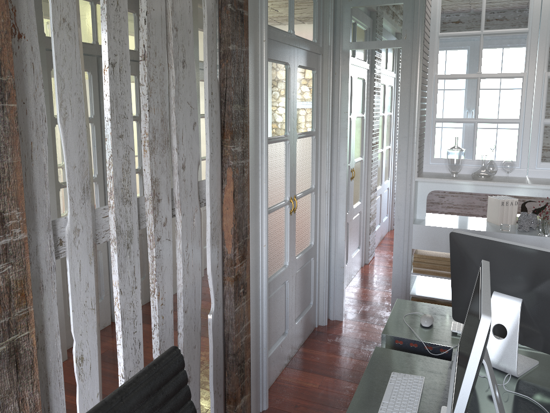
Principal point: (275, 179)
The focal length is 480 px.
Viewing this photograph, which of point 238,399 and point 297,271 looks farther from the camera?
point 297,271

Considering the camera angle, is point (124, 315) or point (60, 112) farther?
point (124, 315)

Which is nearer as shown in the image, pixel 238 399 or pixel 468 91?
pixel 238 399

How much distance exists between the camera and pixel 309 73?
328 cm

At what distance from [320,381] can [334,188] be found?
1402mm

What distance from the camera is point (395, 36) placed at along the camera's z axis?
3425 millimetres

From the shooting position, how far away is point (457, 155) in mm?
3441

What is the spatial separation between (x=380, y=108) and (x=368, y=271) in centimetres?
192

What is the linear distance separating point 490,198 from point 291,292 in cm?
167

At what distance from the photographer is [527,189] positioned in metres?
3.36

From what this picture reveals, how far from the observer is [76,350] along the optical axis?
1.46 metres

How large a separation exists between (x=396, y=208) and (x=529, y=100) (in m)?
1.21

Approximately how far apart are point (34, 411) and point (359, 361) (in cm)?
240

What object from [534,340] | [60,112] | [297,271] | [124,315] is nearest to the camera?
[60,112]

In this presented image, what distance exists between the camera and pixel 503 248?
1796 millimetres

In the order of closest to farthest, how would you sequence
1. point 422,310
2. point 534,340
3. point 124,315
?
point 124,315, point 534,340, point 422,310

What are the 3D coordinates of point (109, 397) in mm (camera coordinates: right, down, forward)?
(-401, 527, 1156)

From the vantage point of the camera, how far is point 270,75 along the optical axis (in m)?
2.70

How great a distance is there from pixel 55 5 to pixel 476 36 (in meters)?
3.08

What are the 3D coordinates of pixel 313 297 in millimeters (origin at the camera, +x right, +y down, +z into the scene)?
(299, 903, 3649)

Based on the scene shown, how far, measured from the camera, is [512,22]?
3.40m

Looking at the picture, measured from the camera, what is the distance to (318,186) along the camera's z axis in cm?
357

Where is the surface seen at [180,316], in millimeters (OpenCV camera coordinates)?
(-397, 571, 1991)
